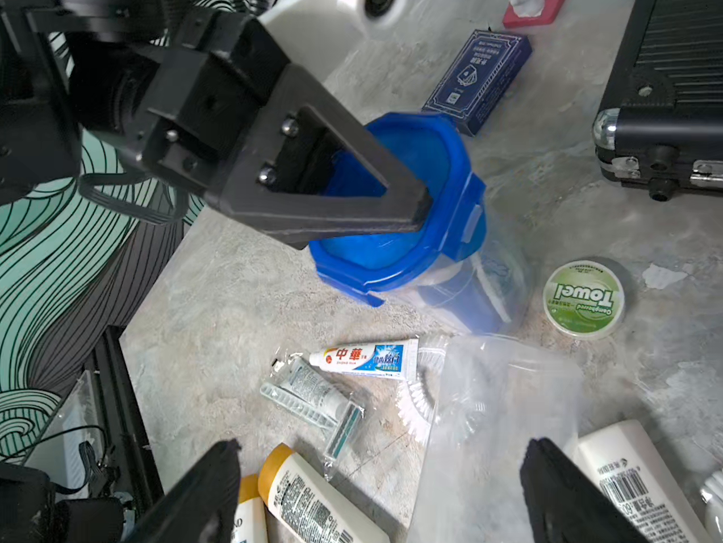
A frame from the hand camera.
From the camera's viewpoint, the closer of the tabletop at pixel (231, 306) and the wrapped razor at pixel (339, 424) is the wrapped razor.
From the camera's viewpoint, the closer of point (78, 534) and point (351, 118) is point (351, 118).
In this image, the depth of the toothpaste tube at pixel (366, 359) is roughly 309 mm.
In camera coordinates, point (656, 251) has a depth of 230 mm.
